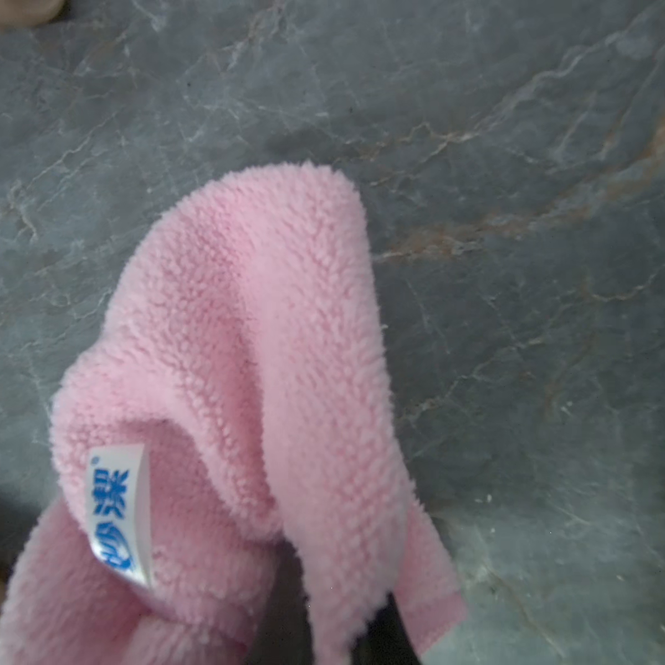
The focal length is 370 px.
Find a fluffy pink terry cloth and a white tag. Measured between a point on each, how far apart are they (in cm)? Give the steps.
Fluffy pink terry cloth: pixel (214, 328), depth ≈ 8.9 cm
White tag: pixel (117, 469), depth ≈ 8.6 cm
Difference across the image ≈ 3.7 cm
Depth difference = 8.9 - 8.6 = 0.3 cm
Total distance = sqrt(difference across the image^2 + depth difference^2) = sqrt(3.7^2 + 0.3^2) = 3.7 cm
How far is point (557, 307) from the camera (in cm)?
11.8
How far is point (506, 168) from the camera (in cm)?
12.0
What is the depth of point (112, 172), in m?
0.138
